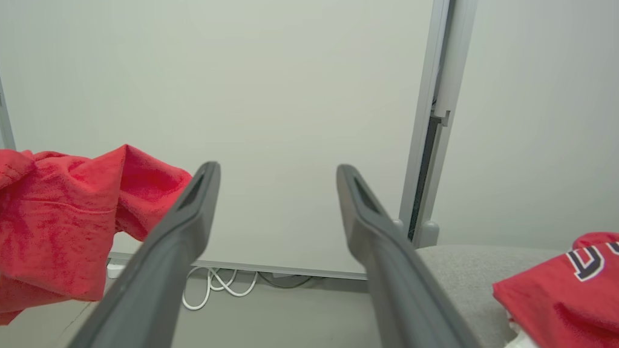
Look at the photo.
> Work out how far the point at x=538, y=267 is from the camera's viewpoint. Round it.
around 29 cm
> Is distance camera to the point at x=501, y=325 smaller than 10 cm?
nope
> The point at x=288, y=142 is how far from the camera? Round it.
around 66 cm
